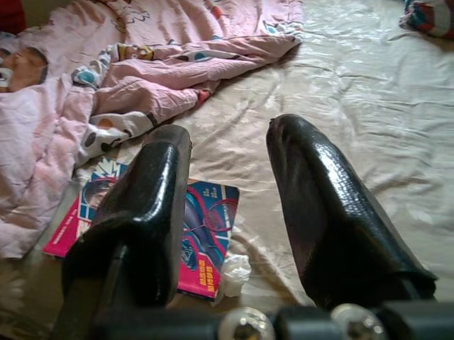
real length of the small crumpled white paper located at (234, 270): 4.4 cm
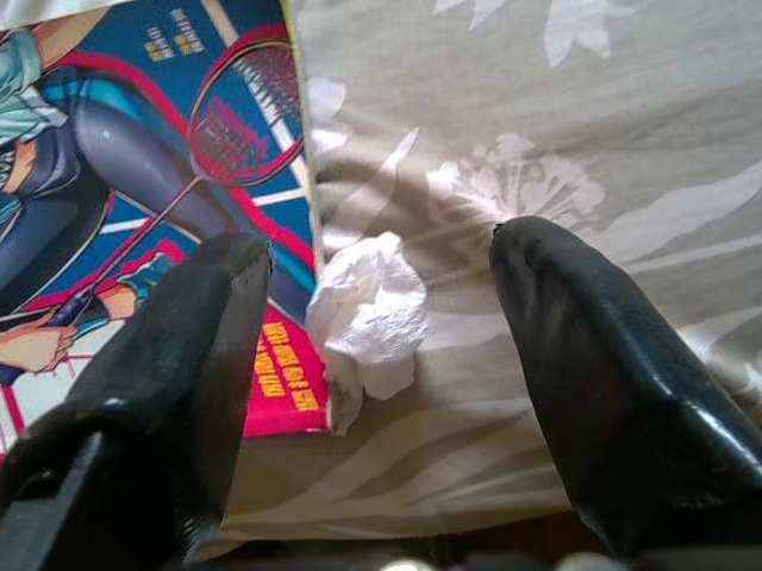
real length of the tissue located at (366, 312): 4.6 cm
